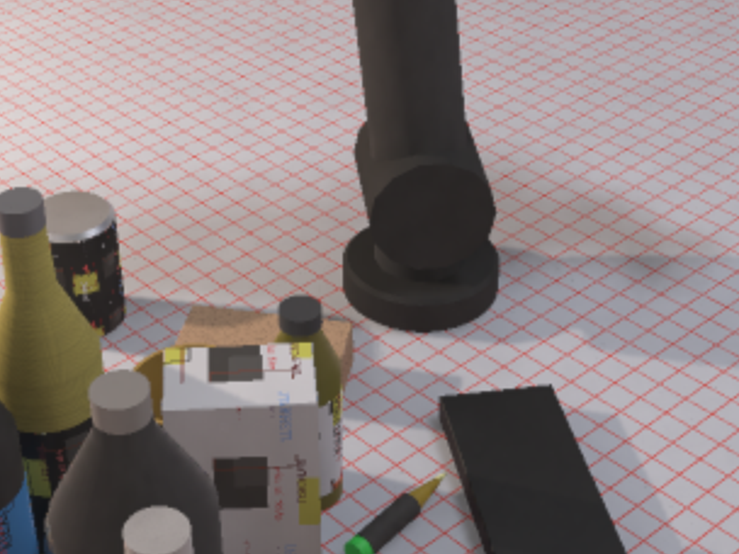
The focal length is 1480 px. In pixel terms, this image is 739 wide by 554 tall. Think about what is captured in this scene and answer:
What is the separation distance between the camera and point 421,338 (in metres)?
1.247

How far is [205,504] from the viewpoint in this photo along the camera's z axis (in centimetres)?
74.6

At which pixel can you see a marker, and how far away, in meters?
[390,523], 1.051 meters

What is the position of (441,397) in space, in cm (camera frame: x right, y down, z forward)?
(5.4, 9.2, 115.3)

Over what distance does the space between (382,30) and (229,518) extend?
38.9 centimetres

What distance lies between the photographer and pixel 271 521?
0.967 m

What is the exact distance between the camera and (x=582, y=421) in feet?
3.826

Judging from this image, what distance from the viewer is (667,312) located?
50.34 inches

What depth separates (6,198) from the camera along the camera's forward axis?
86.8cm

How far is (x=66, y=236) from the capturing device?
3.855 feet

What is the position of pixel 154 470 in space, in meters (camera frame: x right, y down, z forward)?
(-0.105, 0.095, 0.721)

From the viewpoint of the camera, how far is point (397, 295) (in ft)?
4.059

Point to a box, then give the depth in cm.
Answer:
[531,494], 107.0 cm
